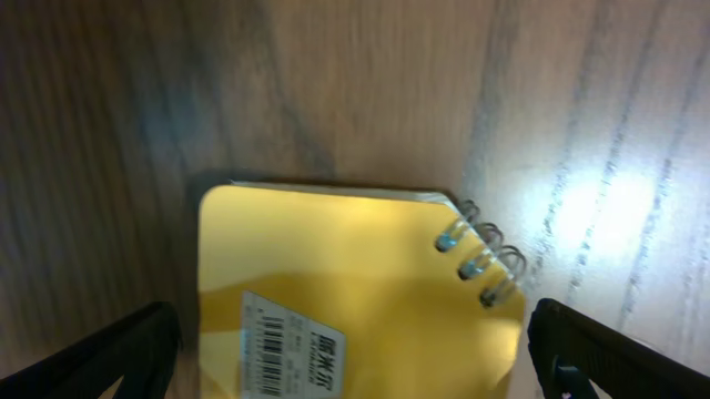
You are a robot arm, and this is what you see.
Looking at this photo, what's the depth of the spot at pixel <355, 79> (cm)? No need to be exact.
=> That's 9 cm.
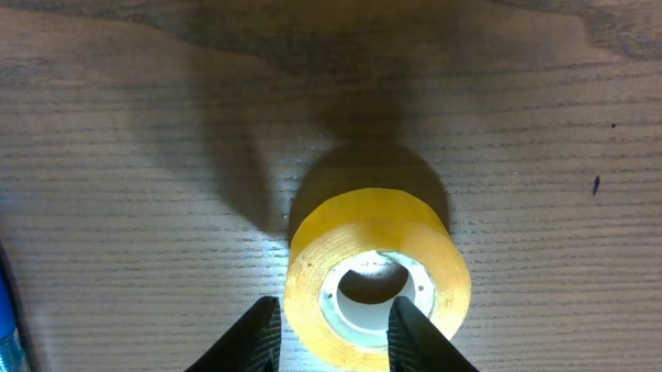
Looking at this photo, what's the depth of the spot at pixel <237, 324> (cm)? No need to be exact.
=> That's 8 cm.
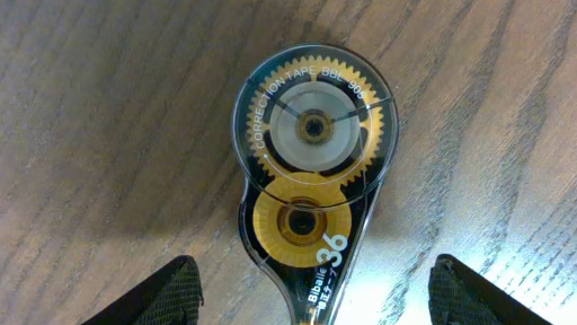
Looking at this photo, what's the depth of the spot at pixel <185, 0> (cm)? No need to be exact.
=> That's 11 cm.
